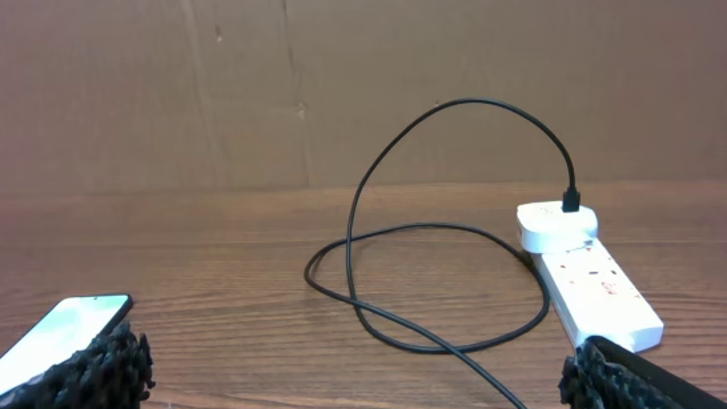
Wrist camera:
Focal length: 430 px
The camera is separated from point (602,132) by 57 cm.
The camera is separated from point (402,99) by 59 cm.
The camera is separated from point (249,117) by 63 cm.
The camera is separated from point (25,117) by 68 cm.
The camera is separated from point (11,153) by 71 cm.
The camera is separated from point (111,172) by 70 cm.
